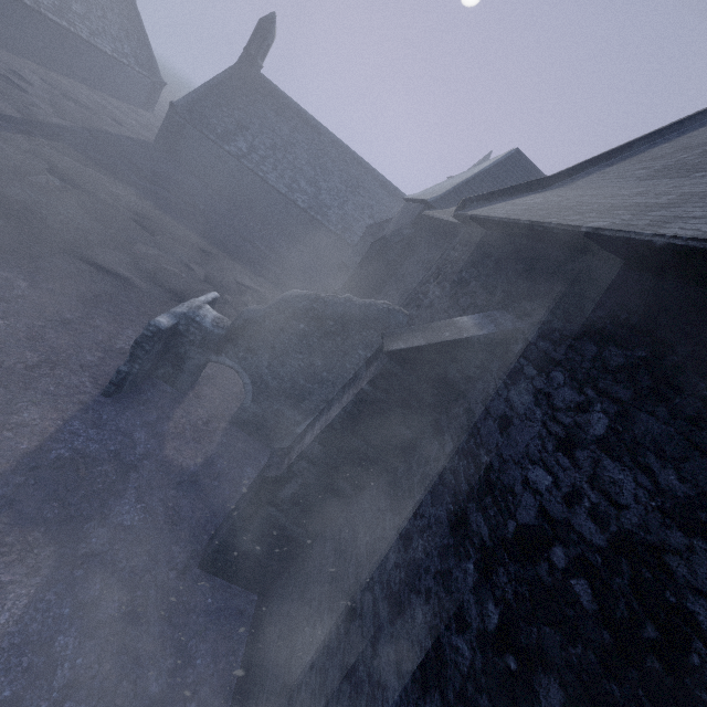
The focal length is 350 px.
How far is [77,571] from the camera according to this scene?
186 inches

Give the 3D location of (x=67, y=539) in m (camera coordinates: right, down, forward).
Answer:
(-3.98, 2.59, 4.92)

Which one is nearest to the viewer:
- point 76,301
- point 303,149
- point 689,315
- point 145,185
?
point 689,315

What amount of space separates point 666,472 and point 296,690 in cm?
404

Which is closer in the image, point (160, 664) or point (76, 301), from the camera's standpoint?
point (160, 664)

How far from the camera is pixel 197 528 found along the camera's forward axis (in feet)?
20.2

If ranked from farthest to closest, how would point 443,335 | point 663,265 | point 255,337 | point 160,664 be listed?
1. point 255,337
2. point 160,664
3. point 443,335
4. point 663,265

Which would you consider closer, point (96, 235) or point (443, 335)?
point (443, 335)

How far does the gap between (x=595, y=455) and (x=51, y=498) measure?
22.4ft

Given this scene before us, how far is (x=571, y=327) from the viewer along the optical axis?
330 cm

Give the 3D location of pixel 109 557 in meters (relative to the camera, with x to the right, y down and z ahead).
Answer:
(-3.49, 2.92, 5.06)

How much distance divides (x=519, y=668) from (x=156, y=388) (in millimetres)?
8191

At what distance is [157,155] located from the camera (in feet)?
81.1

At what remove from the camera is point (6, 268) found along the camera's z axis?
805 cm

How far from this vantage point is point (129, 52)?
1232 inches

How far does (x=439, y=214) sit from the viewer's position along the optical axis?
11.2 metres

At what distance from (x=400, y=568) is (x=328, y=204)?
99.1 feet

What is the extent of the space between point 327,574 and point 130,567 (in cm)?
300

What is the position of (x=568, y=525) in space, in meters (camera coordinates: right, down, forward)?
(1.40, 1.12, 2.30)

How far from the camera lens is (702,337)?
2268 millimetres

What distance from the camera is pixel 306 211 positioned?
28.6 metres

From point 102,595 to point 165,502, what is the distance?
161 cm

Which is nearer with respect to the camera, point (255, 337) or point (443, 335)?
point (443, 335)
